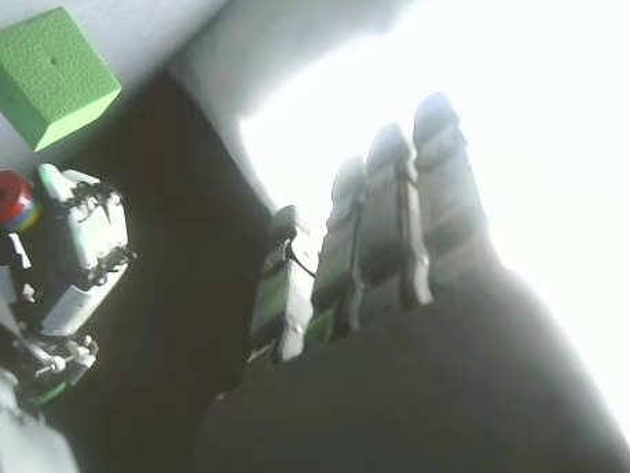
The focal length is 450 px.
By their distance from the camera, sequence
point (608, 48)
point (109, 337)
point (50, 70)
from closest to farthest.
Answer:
point (50, 70) < point (608, 48) < point (109, 337)

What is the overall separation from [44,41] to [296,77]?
1.340ft

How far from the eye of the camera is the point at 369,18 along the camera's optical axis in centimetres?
61.2

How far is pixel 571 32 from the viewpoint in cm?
54.1

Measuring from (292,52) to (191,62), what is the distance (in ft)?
0.549

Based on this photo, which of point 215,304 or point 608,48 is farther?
point 215,304

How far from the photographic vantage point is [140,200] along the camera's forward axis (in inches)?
35.24

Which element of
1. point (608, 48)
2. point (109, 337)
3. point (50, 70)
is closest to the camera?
point (50, 70)

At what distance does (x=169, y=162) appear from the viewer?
901 millimetres

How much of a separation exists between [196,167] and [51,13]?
559 millimetres

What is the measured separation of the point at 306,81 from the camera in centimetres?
67.8

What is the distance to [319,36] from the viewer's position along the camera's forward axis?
643 mm

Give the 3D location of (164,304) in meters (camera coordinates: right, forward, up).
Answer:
(-0.288, 0.859, -0.131)

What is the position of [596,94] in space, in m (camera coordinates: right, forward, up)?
(0.336, 0.557, 0.169)

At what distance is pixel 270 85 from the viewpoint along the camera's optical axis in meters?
0.699

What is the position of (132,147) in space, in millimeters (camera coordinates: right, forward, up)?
(-355, 907, 171)

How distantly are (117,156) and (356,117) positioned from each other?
50.2cm

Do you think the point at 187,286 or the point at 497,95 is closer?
the point at 497,95

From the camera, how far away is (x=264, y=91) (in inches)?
27.82

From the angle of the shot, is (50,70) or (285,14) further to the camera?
(285,14)

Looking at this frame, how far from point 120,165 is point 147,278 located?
229 millimetres

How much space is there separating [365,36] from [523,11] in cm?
19.1

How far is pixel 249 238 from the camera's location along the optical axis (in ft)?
2.903
